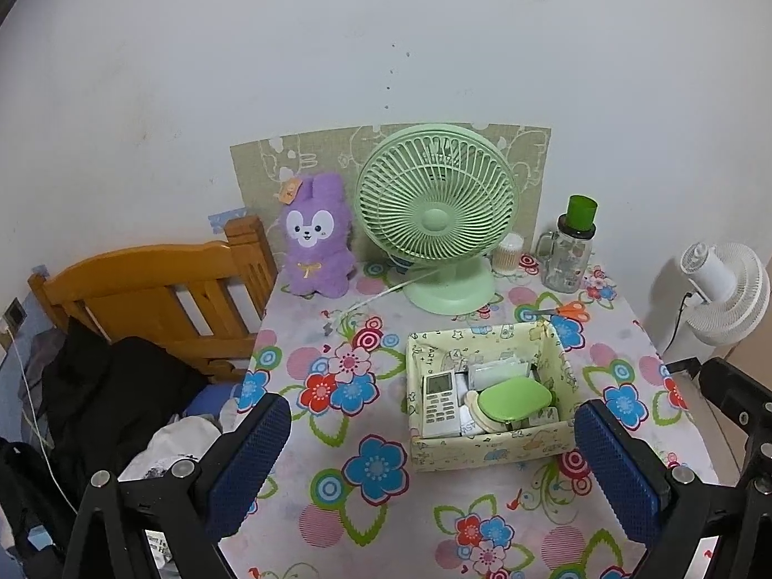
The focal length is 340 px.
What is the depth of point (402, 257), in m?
0.506
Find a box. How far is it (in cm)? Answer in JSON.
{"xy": [443, 351], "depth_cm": 44.5}
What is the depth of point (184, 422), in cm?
56.6
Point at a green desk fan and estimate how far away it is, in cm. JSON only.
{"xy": [437, 197], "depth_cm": 39.7}
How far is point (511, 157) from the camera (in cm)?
59.2
